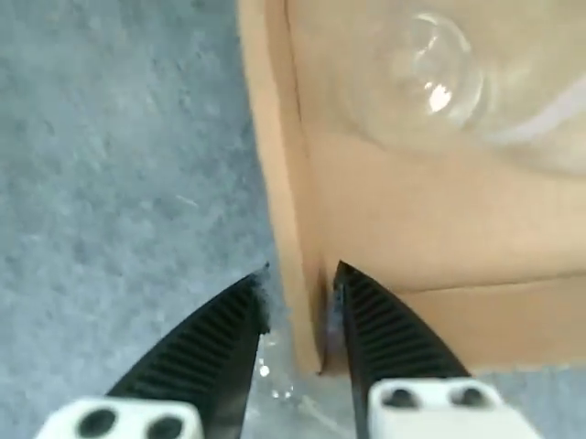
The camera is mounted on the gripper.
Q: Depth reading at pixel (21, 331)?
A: Around 14.5 centimetres
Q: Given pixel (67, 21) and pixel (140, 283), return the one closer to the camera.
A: Pixel (67, 21)
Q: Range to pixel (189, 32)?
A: Around 11.5 centimetres
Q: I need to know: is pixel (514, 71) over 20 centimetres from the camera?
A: No
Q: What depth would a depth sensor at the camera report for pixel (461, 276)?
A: Around 12.8 centimetres
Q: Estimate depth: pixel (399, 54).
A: Around 11.3 centimetres
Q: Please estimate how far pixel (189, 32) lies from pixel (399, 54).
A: Around 5.8 centimetres
